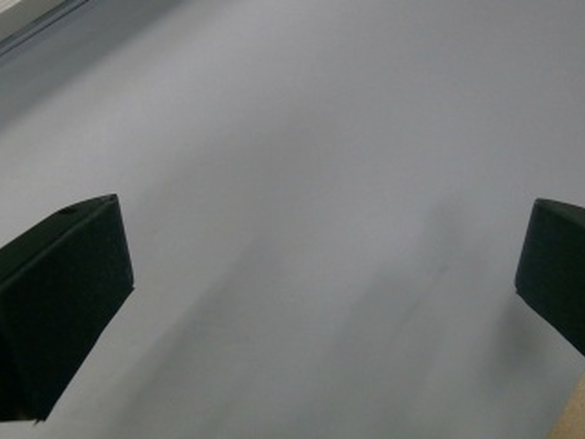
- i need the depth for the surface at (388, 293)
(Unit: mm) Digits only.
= 121
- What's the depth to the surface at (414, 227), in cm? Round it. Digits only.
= 13
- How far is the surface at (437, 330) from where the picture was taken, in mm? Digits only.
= 115
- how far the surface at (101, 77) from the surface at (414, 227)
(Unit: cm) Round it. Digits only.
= 14
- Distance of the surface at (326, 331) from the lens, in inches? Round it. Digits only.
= 5
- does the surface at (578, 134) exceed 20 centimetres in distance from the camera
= no
